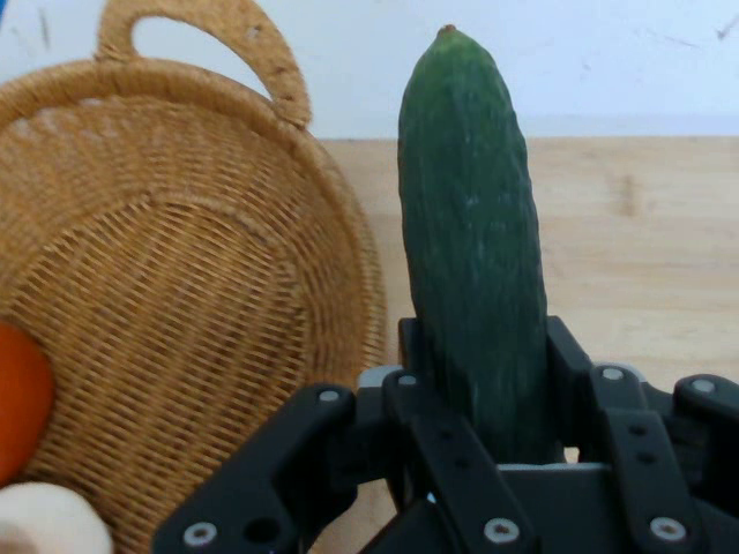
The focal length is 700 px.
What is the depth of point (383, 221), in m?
0.363
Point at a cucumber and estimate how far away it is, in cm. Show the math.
Location: (470, 219)
Edge pixels: (407, 254), (538, 239)
Span in the image = sqrt((538 - 407)**2 + (254 - 239)**2) = 132 px
Real span ~ 3.2 cm
Distance = focal length * real span / span in the image = 700 * 3.2 / 132 = 17.0 cm
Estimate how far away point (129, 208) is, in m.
0.377
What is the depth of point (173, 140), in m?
0.364
